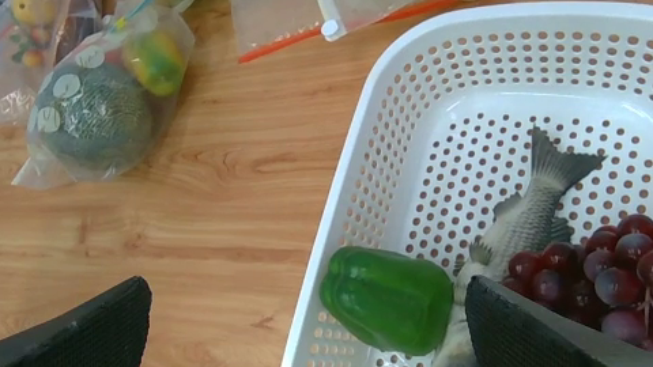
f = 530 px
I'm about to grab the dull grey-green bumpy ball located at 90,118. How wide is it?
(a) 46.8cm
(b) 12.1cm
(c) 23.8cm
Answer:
b
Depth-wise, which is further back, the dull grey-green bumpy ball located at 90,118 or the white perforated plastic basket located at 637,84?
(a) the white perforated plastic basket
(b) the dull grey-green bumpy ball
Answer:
b
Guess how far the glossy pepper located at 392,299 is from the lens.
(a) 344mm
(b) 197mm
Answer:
a
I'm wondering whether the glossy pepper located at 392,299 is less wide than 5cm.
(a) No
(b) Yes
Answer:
a
